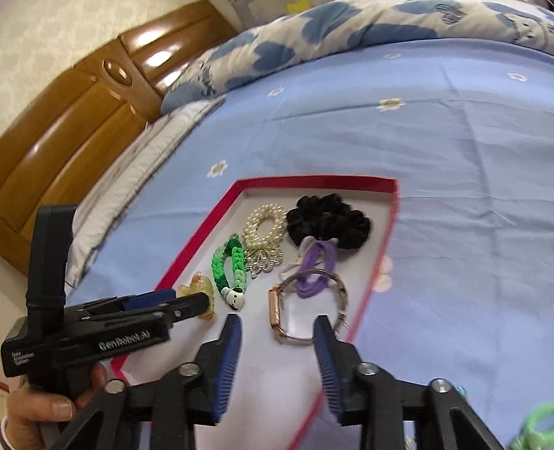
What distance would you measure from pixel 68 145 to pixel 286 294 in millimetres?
1039

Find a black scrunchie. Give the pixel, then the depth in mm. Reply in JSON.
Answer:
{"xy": [327, 220], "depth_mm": 220}

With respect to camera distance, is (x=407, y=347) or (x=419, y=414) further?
(x=407, y=347)

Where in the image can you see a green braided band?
(230, 268)

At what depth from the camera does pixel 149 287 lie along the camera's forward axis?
0.313m

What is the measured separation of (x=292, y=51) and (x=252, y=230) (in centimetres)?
71.4

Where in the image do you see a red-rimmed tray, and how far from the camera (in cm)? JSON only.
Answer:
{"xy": [195, 261], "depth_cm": 29.5}

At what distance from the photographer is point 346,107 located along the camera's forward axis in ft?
1.308

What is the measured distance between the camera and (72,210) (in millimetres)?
120

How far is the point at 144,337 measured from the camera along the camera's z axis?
12.7cm

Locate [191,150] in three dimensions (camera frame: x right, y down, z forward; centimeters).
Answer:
(-21.6, -19.4, 60.6)

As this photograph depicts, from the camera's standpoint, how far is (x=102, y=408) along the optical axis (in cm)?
4.5

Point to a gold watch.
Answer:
[281, 315]

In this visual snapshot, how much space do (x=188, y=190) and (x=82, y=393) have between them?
0.389m

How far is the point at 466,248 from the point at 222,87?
2.976ft

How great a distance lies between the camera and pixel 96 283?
40.6cm

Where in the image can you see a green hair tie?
[544, 427]

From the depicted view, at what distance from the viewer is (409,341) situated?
0.145m

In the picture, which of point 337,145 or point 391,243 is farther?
point 337,145

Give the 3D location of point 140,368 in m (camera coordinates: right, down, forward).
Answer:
(-0.152, 0.153, 0.219)

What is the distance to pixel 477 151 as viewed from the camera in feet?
0.719

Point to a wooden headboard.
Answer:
[75, 113]

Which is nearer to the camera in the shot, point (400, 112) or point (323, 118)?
point (400, 112)
